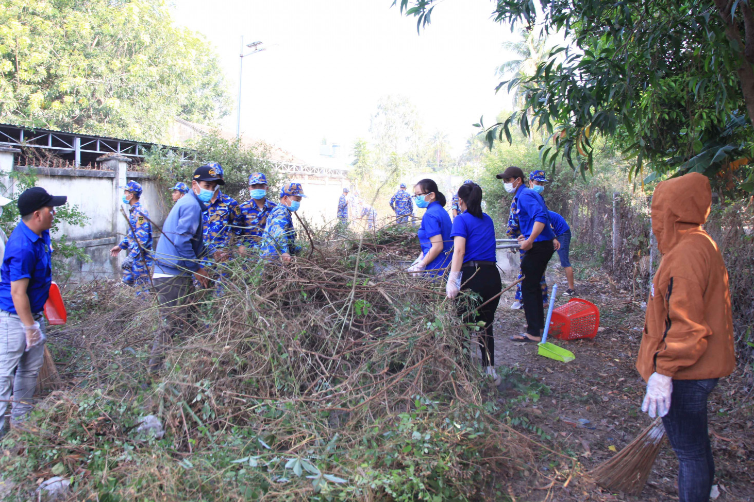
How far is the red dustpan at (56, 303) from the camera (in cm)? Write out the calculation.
Opposite edges: (51, 282), (64, 324)
Actual size ≈ 30.7 cm
Size in the image = √((64 − 51)² + (324 − 282)²) = 44 px
Focal length ≈ 500 px
Depth = focal length × actual size / size in the image = 500 × 30.7 / 44 = 348.9 cm
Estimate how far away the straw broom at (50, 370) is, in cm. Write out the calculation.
Opposite edges: (46, 345), (36, 393)
Actual size ≈ 38.7 cm
Size in the image = √((46 − 36)² + (393 − 345)²) = 49 px
Depth = focal length × actual size / size in the image = 500 × 38.7 / 49 = 394.9 cm
